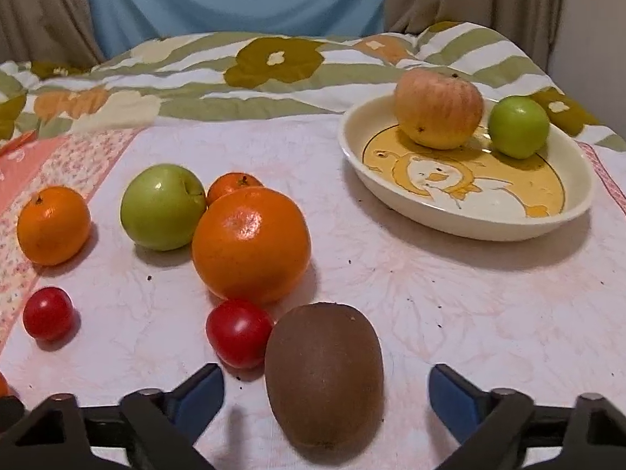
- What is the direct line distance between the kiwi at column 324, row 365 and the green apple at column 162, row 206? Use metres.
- My estimate is 0.140 m.
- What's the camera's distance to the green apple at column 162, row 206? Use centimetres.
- 21.6 cm from the camera.
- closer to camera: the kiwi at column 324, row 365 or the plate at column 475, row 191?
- The kiwi is the nearer one.
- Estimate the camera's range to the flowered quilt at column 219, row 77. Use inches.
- Estimated at 35.2 in.
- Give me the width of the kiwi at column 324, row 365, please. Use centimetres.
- Around 4.6 cm, I'd say.
